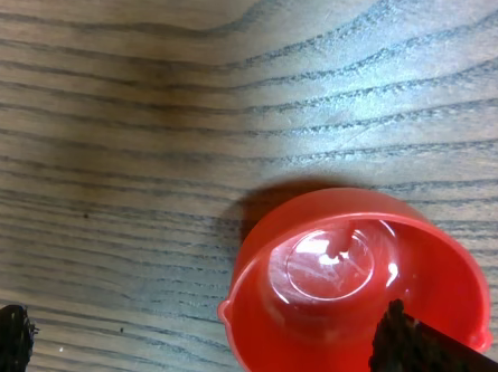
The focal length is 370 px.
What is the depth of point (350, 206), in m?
0.088
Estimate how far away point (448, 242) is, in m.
0.080
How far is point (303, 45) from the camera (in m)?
0.104
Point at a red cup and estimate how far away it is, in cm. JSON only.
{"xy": [345, 253], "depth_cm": 11.6}
